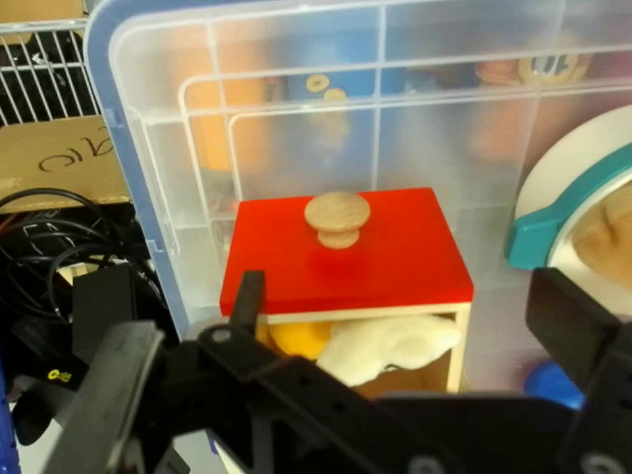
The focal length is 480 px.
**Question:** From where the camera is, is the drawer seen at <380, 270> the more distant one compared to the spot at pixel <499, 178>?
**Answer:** No

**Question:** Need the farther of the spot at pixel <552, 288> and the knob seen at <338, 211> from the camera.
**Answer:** knob seen at <338, 211>

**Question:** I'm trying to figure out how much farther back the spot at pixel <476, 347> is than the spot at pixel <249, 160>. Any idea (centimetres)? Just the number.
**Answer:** 10.9

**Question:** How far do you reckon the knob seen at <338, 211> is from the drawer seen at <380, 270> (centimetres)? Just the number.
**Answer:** 3.5

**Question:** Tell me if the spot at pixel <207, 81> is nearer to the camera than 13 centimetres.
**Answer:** No

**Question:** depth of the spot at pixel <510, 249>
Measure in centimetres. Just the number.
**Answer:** 26.2

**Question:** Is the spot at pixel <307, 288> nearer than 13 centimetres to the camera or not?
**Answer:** No

